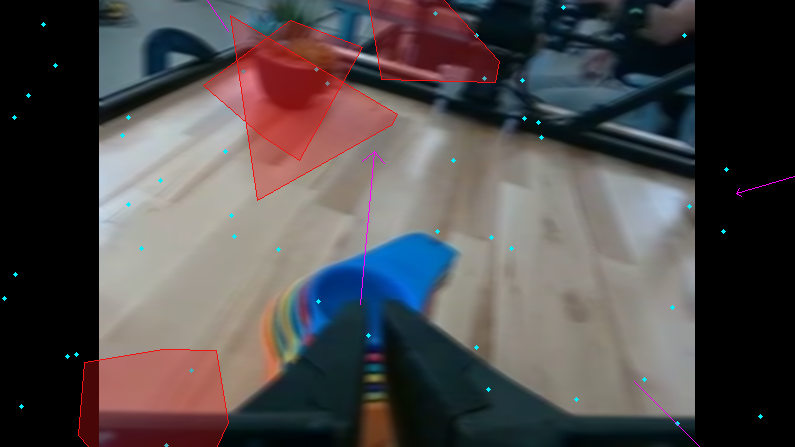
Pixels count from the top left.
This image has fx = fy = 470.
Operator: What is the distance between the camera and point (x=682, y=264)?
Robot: 501 millimeters
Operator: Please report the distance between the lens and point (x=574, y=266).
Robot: 445 millimeters
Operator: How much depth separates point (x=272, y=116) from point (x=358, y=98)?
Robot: 125 millimeters
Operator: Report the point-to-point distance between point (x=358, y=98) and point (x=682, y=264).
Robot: 451 millimeters
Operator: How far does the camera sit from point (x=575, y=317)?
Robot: 380 millimeters
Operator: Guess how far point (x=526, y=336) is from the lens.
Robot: 346 millimeters
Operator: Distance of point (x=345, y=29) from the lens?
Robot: 1833 millimeters
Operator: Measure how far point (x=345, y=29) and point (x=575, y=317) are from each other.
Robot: 1709 millimeters
